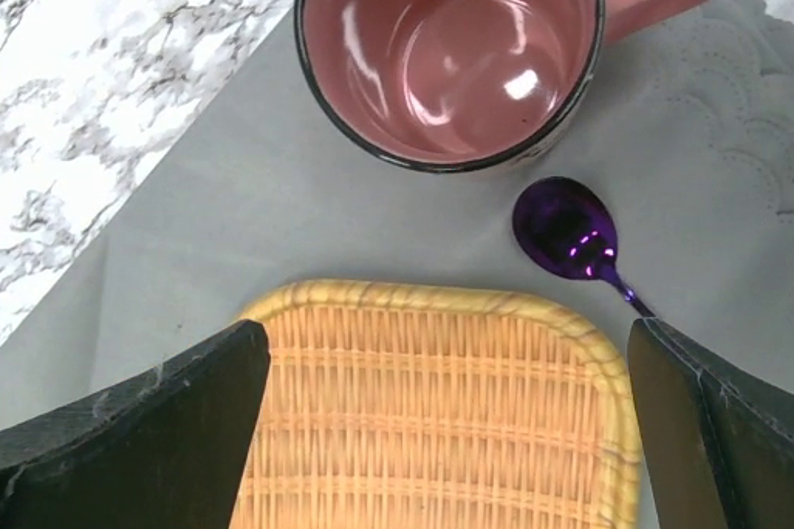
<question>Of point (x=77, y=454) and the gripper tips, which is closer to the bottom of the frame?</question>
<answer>point (x=77, y=454)</answer>
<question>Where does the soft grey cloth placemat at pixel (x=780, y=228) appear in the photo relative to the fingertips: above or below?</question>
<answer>above</answer>
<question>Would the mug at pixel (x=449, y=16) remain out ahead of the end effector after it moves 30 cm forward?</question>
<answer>no</answer>
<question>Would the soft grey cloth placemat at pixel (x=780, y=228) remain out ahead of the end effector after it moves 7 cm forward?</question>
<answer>yes</answer>
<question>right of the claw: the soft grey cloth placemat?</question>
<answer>yes</answer>
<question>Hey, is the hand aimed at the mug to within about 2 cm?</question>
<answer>no</answer>
